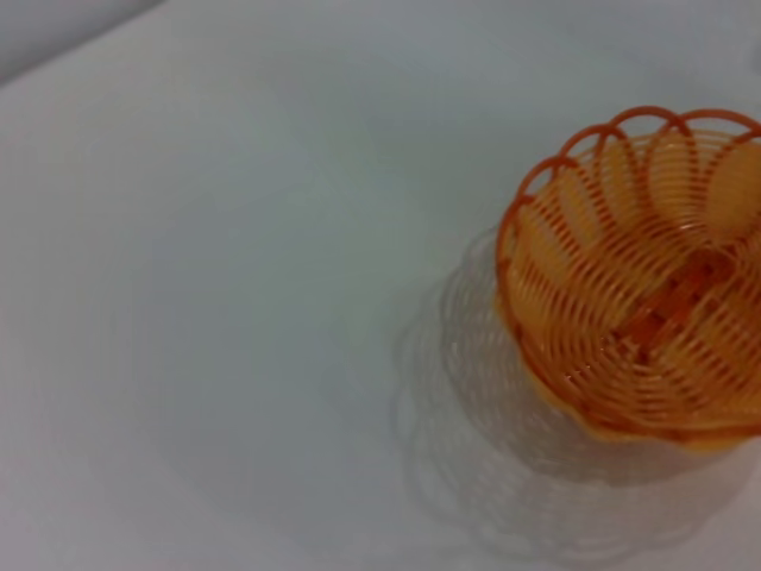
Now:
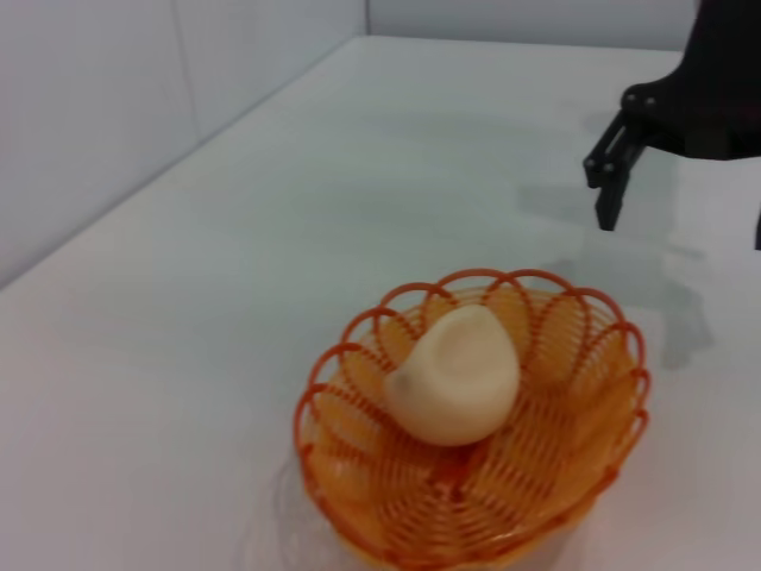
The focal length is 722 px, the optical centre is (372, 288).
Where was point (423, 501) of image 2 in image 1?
[604, 351]
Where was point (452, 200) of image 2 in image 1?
[693, 16]
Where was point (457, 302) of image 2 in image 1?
[694, 144]
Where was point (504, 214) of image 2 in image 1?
[750, 52]
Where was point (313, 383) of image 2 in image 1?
[522, 194]
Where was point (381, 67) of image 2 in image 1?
out of view
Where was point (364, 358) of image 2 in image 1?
[577, 179]
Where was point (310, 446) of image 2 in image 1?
[508, 261]
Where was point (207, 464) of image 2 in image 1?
[375, 239]
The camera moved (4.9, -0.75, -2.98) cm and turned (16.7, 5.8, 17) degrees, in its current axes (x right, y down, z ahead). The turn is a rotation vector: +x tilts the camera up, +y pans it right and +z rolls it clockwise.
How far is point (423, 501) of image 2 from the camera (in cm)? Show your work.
Match in image 1: (604, 351)
Lens distortion: small
Corrected for the turn = (604, 351) rotated by (-16.7, -5.8, -17) degrees = (577, 502)
Disparity in x = 577 - 423 = 154 px
Pixels from centre = 577 - 372 = 205 px
Depth = (focal length · move right - pixels from centre · move ahead) / disparity = (722 · 4.9 - 205 · (-2.98)) / 154 = (3537.8 - (-610.9)) / 154 = 4148.7 / 154 = 26.9 cm
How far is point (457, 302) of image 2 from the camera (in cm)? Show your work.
Match in image 1: (694, 144)
Lens distortion: small
Corrected for the turn = (694, 144) rotated by (-16.7, -5.8, -17) degrees = (580, 283)
Disparity in x = 580 - 457 = 123 px
Pixels from centre = 580 - 372 = 208 px
Depth = (focal length · move right - pixels from centre · move ahead) / disparity = (722 · 4.9 - 208 · (-2.98)) / 123 = (3537.8 - (-619.84)) / 123 = 4157.64 / 123 = 33.8 cm
